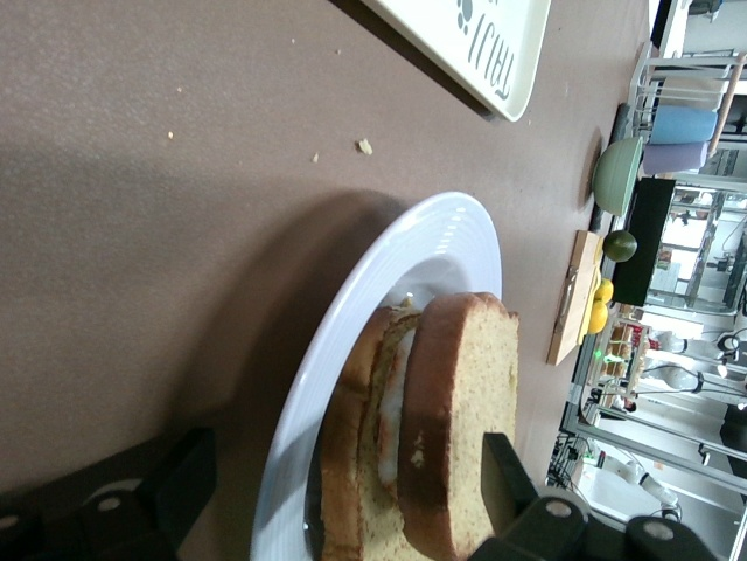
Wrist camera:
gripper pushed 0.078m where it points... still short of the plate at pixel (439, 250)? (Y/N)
N.

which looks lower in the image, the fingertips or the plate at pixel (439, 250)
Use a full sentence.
The fingertips are lower in the image.

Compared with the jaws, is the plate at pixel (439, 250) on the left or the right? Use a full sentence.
Measured against the claw, the plate at pixel (439, 250) lies right.

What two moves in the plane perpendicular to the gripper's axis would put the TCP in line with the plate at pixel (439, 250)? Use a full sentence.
The sideways and vertical offset from the gripper's axis to the plate at pixel (439, 250) is 0.038m to the right and 0.074m up.

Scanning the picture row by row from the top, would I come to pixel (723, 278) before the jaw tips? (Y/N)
Y.

